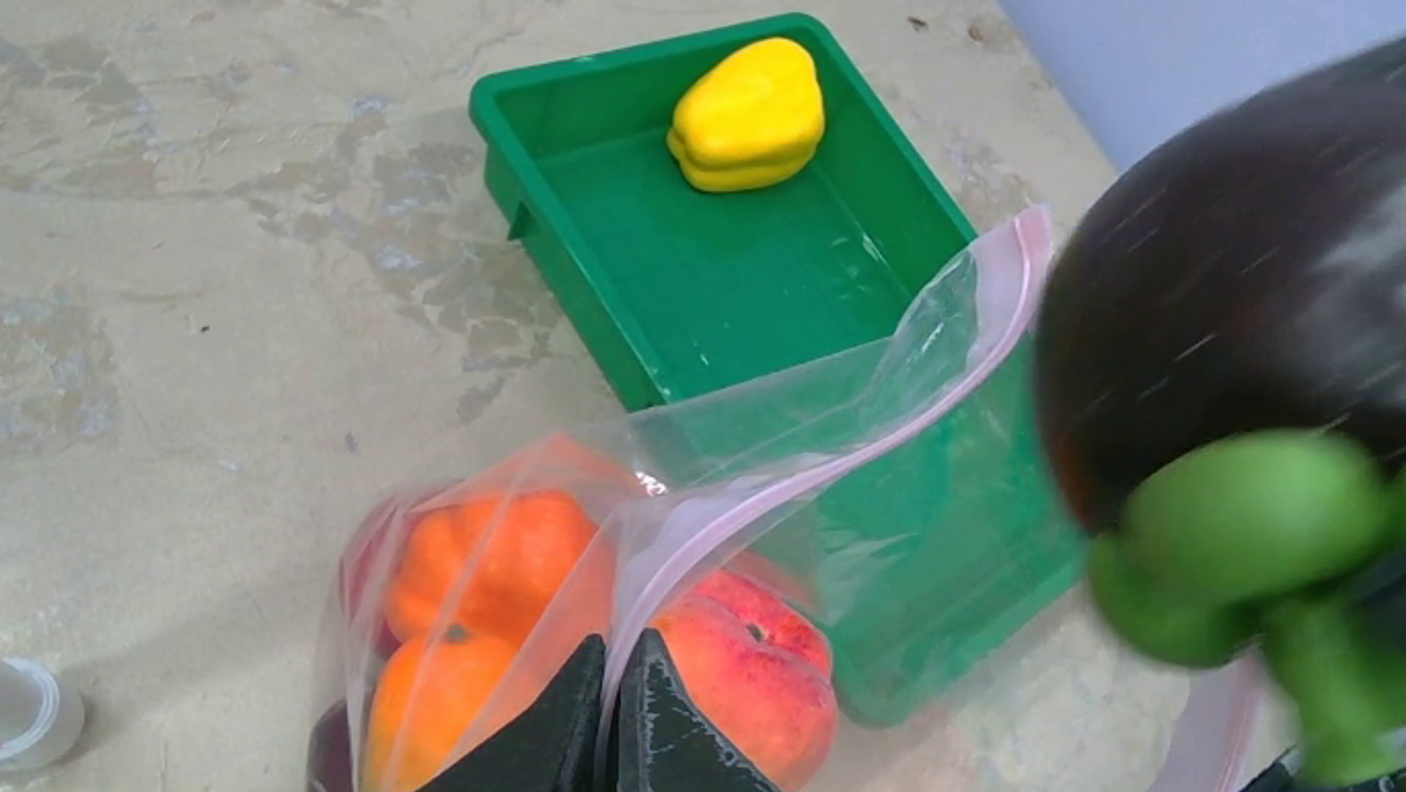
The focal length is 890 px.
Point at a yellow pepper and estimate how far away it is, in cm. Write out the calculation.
Pixel: (751, 118)
Endpoints: (676, 157), (820, 85)
Apparent span = sqrt((820 - 676)^2 + (157 - 85)^2) = 161 px
Real span: about 9.3 cm
Depth = focal length * real span / apparent span = 890 * 9.3 / 161 = 51.4 cm
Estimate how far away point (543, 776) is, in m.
0.084
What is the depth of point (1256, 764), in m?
0.526
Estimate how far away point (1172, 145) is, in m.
0.092
